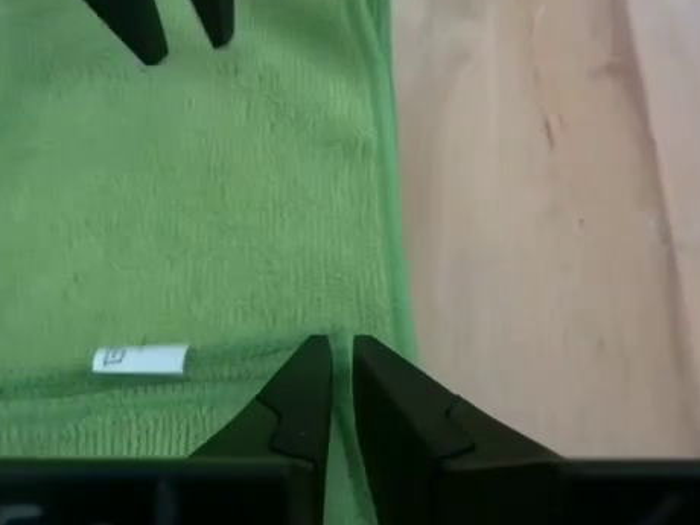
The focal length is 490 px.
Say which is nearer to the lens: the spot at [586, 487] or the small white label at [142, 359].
spot at [586, 487]
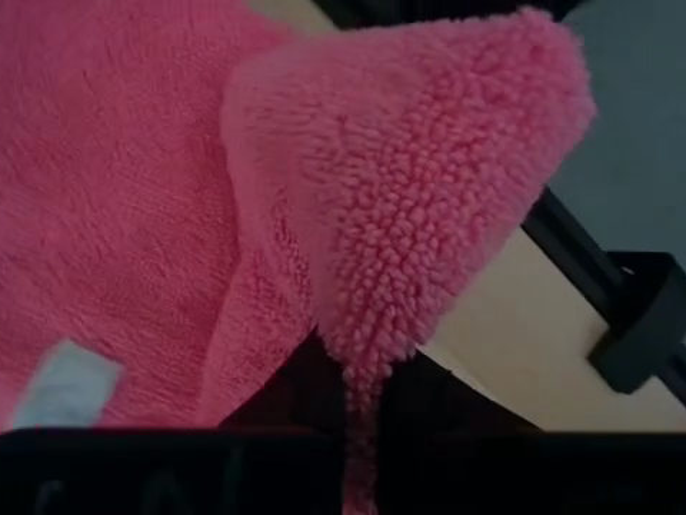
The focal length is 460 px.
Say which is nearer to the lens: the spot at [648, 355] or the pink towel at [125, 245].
pink towel at [125, 245]
